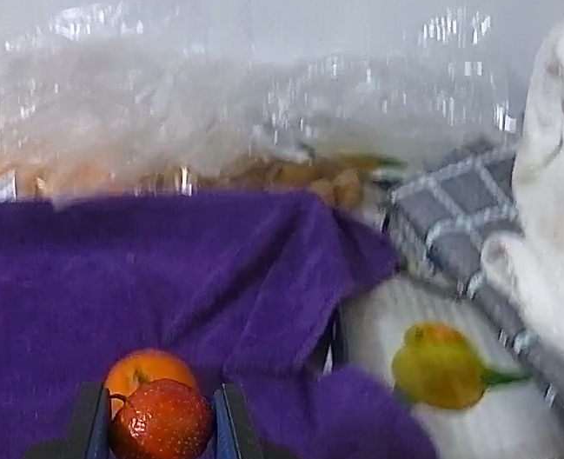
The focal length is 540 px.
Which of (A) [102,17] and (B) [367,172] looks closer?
(A) [102,17]

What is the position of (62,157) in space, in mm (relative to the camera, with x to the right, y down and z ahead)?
(-153, -52, 354)

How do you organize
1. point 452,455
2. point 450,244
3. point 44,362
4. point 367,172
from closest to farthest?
point 452,455, point 44,362, point 450,244, point 367,172

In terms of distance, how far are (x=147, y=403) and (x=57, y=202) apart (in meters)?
0.26

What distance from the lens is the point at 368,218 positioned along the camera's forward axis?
0.37m

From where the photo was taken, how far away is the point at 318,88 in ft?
1.05

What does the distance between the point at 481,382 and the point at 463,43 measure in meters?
0.21

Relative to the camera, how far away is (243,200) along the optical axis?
1.092 feet

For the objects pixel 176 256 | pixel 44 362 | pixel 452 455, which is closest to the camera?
pixel 452 455

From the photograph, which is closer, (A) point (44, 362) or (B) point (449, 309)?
(A) point (44, 362)

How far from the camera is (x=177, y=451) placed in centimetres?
10.0

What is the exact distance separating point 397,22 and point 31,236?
0.32 m

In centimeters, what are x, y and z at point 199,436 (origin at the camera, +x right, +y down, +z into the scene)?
(-1.6, 4.3, 10.4)

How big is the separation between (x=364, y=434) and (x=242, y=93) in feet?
0.74

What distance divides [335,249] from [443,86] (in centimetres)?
11.3

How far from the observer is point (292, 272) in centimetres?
30.4

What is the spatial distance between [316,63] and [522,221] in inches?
6.15

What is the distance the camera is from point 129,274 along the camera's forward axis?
0.31 m

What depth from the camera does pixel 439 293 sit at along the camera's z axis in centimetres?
31.3

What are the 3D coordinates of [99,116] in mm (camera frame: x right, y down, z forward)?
(-126, -81, 359)

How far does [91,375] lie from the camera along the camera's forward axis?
24.8 cm

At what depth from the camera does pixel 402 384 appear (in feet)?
0.83

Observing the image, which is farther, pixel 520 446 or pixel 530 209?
pixel 530 209
